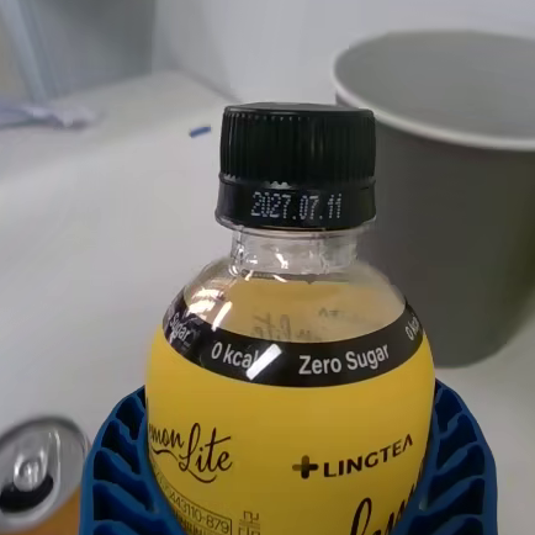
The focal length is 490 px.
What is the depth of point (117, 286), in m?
0.52
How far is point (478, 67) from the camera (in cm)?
41.8
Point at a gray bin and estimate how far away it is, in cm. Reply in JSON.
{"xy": [486, 187], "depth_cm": 28.3}
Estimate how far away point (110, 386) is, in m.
0.42
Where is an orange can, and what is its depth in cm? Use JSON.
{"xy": [38, 498], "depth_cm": 31.8}
